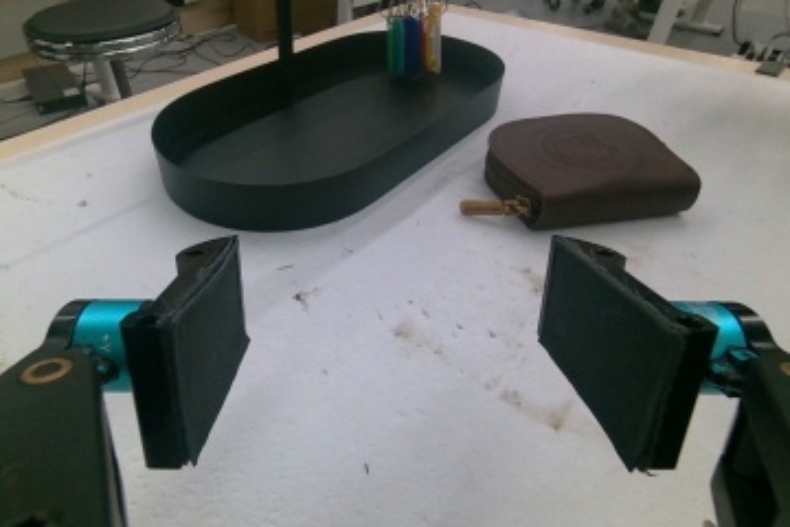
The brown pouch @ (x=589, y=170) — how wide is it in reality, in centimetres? roughly 11.0 cm
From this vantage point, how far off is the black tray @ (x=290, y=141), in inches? roughly 13.3 in
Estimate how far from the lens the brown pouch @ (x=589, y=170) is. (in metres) roughly 0.265 m
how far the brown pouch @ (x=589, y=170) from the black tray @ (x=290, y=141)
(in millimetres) roughly 194 mm
